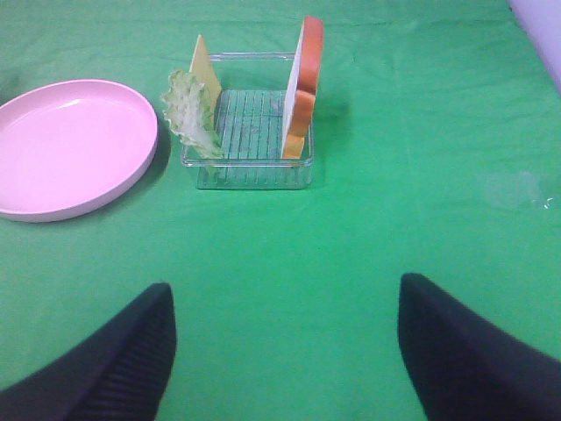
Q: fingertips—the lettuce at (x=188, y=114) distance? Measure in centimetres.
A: 35
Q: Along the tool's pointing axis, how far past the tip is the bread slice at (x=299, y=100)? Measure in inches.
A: 13
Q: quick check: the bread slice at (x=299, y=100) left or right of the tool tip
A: right
